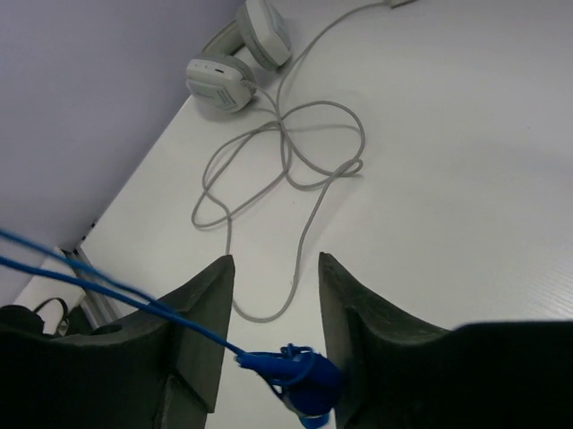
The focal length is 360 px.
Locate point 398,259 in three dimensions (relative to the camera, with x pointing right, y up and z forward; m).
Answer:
(0.102, -0.039, 0.326)

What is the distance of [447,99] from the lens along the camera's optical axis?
37.4cm

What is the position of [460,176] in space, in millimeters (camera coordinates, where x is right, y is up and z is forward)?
(162, 38, 330)

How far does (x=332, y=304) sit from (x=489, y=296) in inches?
9.13

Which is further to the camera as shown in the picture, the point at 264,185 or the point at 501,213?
the point at 264,185

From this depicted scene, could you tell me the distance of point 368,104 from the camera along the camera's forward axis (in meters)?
0.43

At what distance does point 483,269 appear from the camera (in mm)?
286

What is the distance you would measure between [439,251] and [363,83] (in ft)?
0.81

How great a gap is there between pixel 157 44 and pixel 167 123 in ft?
0.49

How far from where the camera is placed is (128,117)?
677mm

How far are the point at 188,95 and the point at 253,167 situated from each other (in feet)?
1.12

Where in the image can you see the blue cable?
(106, 290)

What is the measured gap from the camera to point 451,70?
38.8 centimetres

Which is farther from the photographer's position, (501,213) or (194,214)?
(194,214)

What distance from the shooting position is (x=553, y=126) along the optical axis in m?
0.31

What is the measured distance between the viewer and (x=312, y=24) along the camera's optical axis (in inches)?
22.25

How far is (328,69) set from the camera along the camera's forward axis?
1.630 ft

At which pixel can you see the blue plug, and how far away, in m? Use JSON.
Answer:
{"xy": [304, 380], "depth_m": 0.099}

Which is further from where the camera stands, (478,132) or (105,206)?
(105,206)
